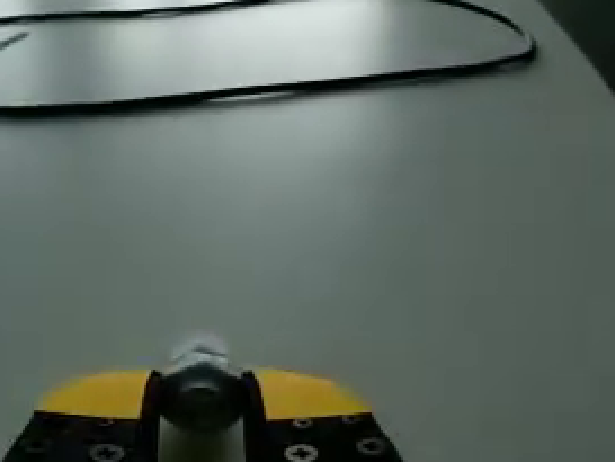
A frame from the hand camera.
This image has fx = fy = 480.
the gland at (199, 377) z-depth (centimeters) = 11.6
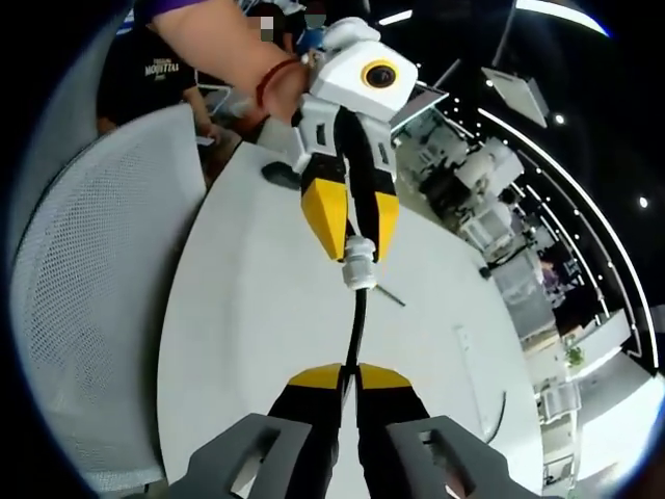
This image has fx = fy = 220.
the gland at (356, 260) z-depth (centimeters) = 12.3
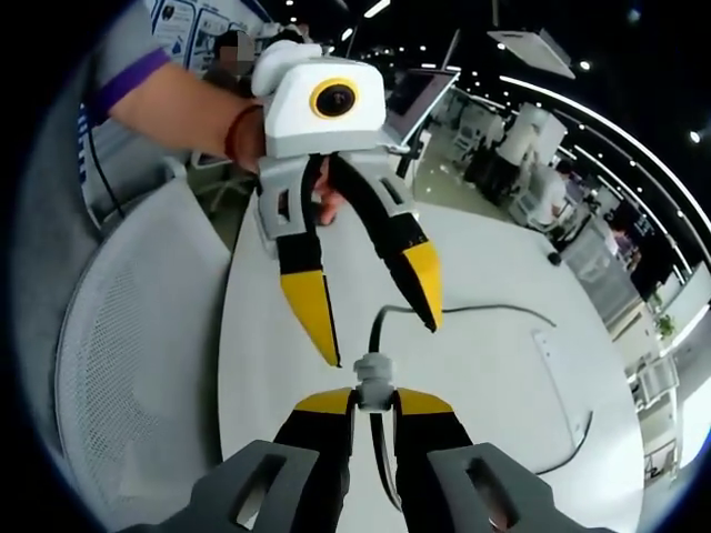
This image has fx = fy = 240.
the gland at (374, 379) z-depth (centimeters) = 10.6
